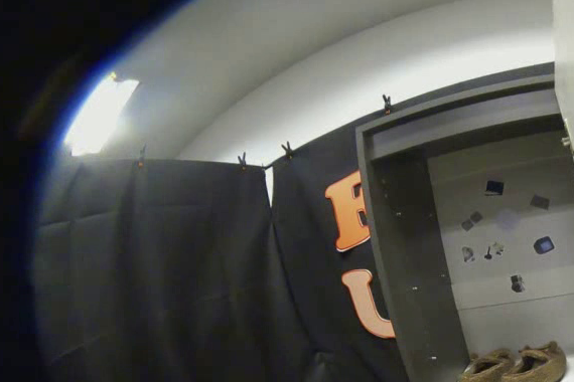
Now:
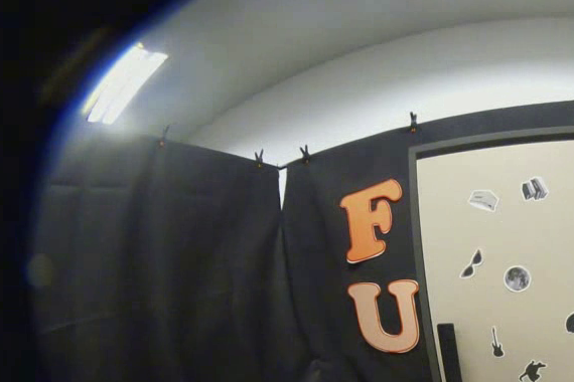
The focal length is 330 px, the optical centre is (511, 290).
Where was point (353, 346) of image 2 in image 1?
[354, 335]
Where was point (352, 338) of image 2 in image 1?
[352, 327]
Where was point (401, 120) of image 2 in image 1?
[376, 104]
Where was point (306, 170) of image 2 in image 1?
[291, 166]
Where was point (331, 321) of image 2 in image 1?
[330, 312]
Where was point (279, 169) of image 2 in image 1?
[264, 168]
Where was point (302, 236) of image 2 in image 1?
[293, 230]
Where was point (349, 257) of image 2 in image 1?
[339, 246]
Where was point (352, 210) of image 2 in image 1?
[337, 199]
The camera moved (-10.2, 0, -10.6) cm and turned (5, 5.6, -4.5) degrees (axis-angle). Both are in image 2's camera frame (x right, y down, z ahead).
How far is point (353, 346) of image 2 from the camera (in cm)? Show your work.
Same point in image 1: (354, 335)
Lens distortion: too large to triangulate
Depth ≈ 114.5 cm
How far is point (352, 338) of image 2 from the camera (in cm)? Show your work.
Same point in image 1: (352, 327)
Lens distortion: too large to triangulate
Depth ≈ 114.2 cm
